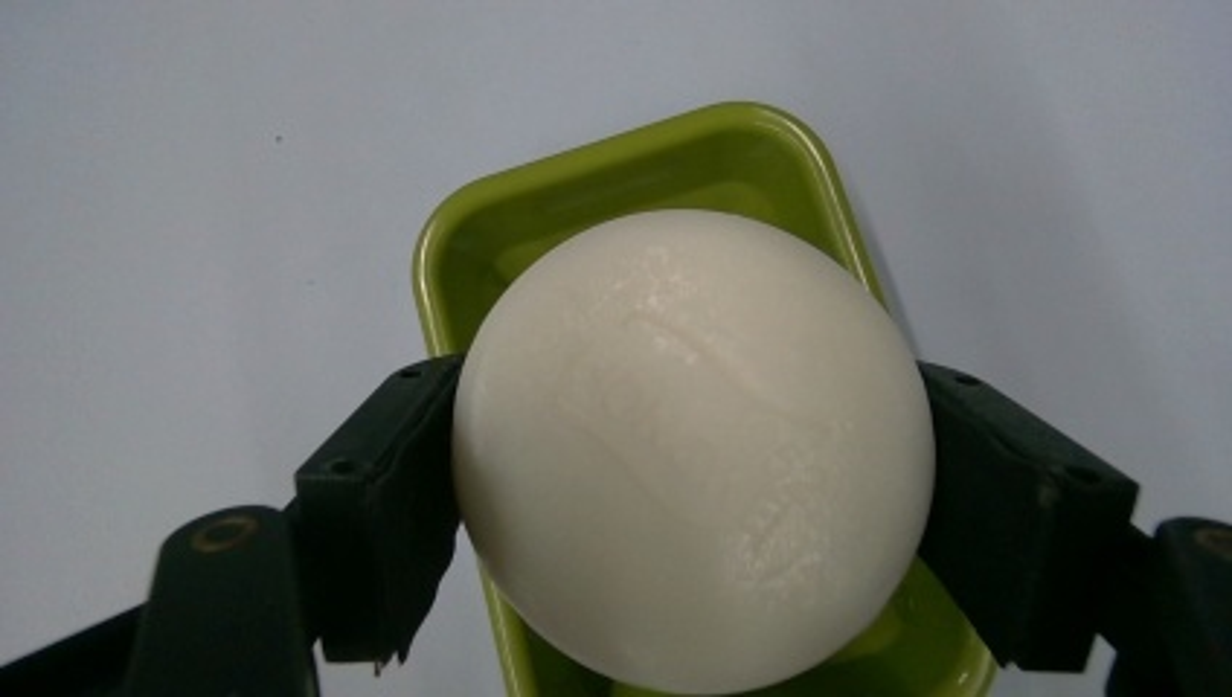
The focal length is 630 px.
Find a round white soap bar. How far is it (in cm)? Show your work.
Pixel: (695, 428)
Opposite edges: (454, 453), (931, 453)
Span in pixels = 931 - 454 = 477 px
Real span ≈ 5.9 cm
Distance = focal length · real span / span in pixels = 630 · 5.9 / 477 = 7.8 cm
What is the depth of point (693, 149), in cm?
13.6
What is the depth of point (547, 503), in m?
0.074
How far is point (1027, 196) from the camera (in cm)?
15.8
